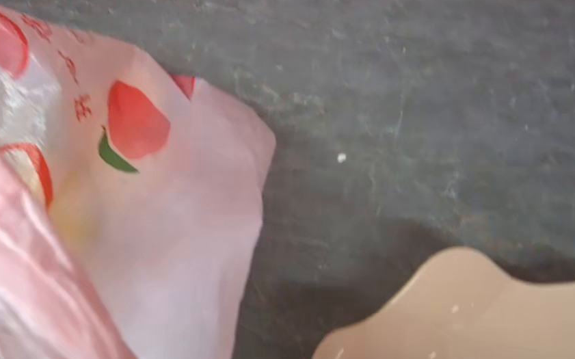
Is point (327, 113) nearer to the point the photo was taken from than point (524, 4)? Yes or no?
Yes
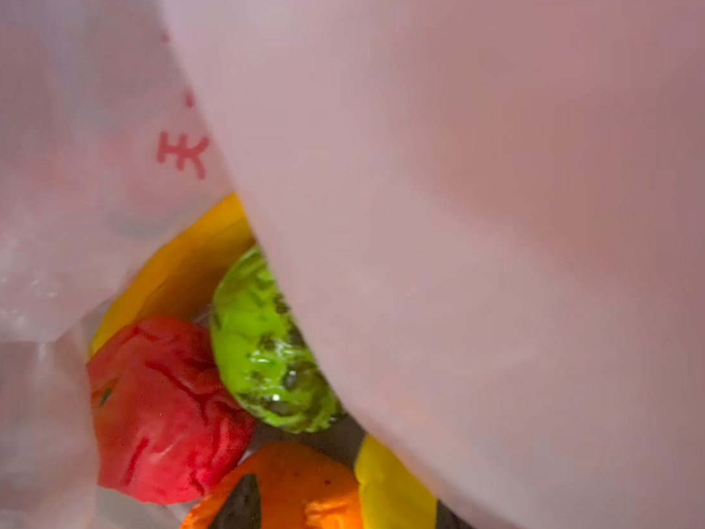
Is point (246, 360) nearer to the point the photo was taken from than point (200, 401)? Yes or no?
Yes
